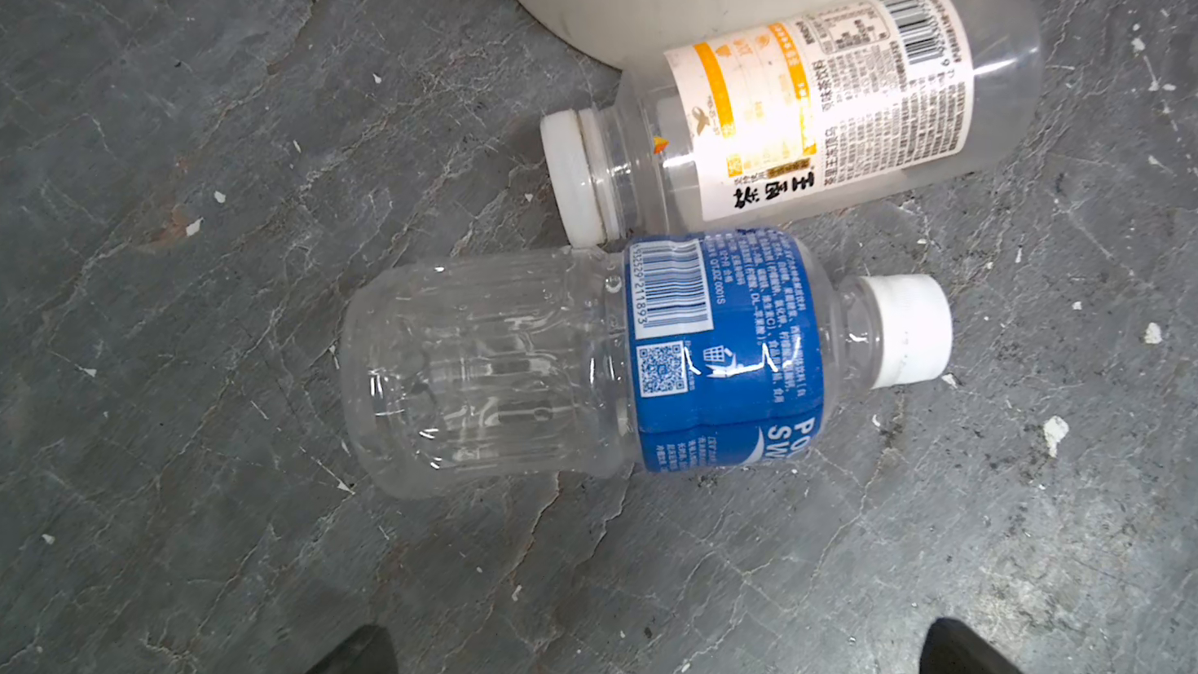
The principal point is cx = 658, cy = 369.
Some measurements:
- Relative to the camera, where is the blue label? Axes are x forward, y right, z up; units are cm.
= [13.1, 1.5, 0.6]
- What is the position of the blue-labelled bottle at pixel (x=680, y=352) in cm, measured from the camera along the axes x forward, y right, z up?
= [13.0, 0.5, -0.1]
